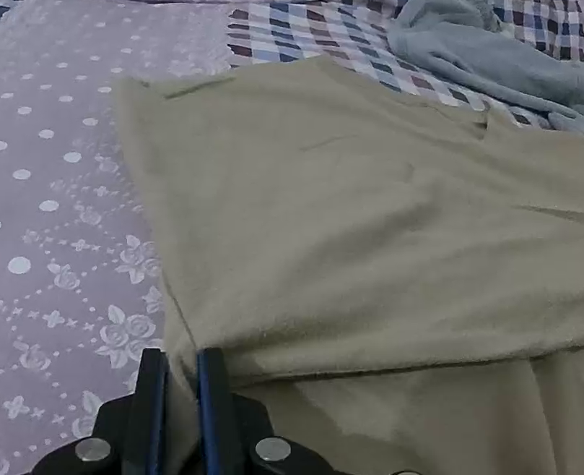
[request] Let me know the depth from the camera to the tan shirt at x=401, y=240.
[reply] About 8.6 inches from the camera.
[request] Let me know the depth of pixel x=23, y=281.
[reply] About 5.8 inches from the camera.
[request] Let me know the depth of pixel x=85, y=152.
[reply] About 8.6 inches from the camera.
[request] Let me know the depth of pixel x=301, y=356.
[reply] About 5.8 inches from the camera.
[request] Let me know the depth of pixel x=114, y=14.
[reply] About 15.8 inches from the camera.
